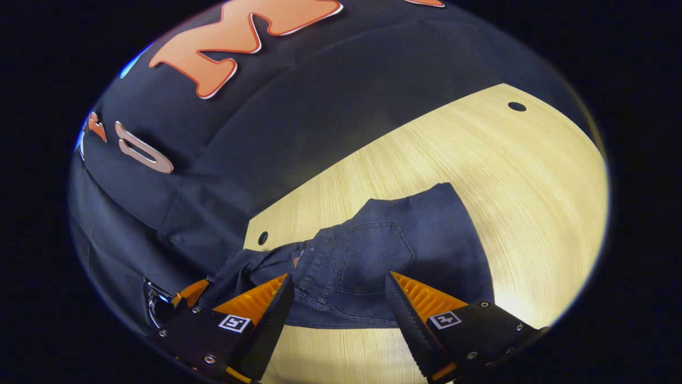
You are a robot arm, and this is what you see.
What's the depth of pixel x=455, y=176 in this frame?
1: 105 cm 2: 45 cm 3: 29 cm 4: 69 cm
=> 3
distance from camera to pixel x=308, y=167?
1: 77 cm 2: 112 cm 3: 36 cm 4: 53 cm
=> 4
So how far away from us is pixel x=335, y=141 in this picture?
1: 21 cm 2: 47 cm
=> 2
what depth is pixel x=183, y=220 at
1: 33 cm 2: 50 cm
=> 2
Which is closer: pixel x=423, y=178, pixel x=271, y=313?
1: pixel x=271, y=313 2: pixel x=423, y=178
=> 1
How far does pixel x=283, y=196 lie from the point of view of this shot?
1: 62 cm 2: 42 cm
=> 1
